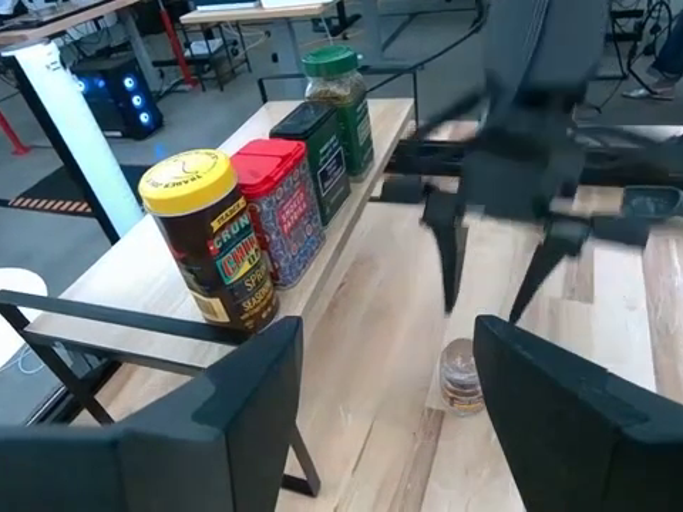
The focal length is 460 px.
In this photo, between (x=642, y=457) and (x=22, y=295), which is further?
(x=22, y=295)

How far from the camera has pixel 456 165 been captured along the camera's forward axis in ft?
2.208

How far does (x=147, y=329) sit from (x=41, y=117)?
173.0 cm

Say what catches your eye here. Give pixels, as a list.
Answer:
- shelf (165, 307)

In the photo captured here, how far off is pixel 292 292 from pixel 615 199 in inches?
18.42

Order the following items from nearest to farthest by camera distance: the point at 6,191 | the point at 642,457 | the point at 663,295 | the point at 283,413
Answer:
the point at 642,457
the point at 283,413
the point at 663,295
the point at 6,191

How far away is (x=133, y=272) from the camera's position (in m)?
0.364

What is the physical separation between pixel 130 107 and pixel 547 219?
367.0 cm

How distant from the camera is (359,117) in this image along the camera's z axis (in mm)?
385

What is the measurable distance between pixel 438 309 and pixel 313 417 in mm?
171

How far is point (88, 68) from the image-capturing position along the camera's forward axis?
3.250 metres

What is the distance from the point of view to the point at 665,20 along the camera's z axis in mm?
2855

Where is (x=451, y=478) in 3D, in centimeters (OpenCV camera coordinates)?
(8.4, 16.9, 34.5)

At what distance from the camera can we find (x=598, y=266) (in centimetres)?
49.0

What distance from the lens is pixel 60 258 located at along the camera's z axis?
228.3 centimetres

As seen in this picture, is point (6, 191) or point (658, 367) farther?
point (6, 191)

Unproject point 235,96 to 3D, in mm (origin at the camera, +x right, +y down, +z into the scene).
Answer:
(-871, -1318, 3820)

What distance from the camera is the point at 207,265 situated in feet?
0.832
